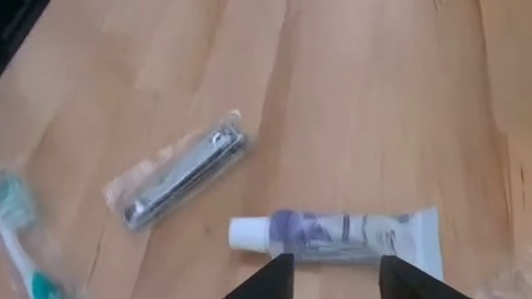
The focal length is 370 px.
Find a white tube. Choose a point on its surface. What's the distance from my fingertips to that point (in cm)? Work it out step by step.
Where the fingertips would meet: pixel (345, 267), depth: about 10.9 cm
White tube: pixel (336, 235), depth: about 16.4 cm
Ahead = object depth - fingertip depth = 16.4 - 10.9 = 5.5 cm
Right of the fingertips: about 0.1 cm
Down from the fingertips: about -0.5 cm
Distance = sqrt(ahead^2 + right^2 + down^2) = sqrt(5.5^2 + 0.1^2 + (-0.5)^2) = 5.5 cm
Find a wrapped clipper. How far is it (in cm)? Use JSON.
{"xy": [173, 170], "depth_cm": 20.3}
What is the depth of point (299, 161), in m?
0.208
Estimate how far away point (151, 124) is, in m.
0.228
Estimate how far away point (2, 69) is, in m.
0.261
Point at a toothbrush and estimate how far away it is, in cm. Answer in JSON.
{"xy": [43, 290], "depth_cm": 17.4}
